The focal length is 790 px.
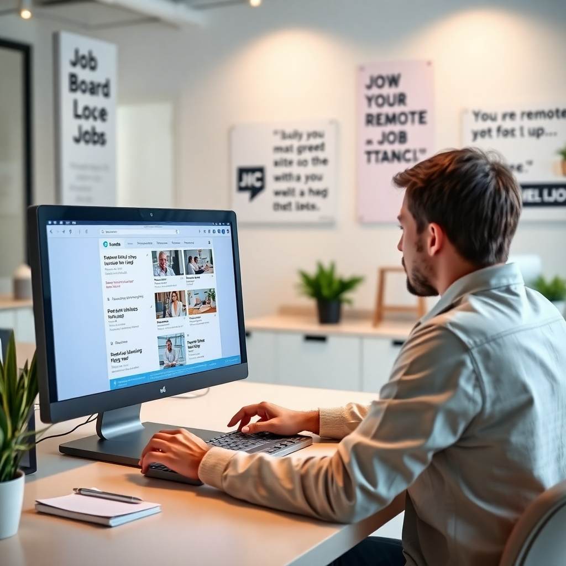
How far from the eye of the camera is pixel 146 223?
1.52 m

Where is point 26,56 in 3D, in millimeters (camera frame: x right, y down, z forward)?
(-1795, -1589, 5539)

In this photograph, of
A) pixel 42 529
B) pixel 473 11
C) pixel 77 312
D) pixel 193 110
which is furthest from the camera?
pixel 193 110

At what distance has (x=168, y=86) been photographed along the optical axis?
5359 millimetres

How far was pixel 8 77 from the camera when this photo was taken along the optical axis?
541 centimetres

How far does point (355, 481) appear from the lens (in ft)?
3.74

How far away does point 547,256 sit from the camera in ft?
14.3

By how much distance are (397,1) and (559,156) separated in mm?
1306

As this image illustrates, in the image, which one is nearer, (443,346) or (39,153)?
(443,346)

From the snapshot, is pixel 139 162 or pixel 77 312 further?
pixel 139 162

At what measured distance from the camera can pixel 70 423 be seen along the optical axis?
5.81 feet

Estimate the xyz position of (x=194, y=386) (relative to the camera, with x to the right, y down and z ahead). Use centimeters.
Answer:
(-18, 21, 160)

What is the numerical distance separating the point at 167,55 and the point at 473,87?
6.90 feet

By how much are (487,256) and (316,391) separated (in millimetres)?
937

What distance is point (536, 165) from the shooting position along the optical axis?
4344mm

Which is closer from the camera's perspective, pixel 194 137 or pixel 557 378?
pixel 557 378

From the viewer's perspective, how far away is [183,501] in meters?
1.26

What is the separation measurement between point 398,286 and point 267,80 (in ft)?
5.12

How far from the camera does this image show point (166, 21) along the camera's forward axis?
5.21 m

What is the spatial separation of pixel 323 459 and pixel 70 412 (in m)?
0.44

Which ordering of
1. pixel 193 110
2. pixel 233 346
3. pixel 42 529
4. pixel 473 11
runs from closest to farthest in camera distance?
pixel 42 529, pixel 233 346, pixel 473 11, pixel 193 110

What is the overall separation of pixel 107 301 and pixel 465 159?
0.67 meters

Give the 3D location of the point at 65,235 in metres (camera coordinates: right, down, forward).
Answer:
(-0.38, -0.08, 1.37)
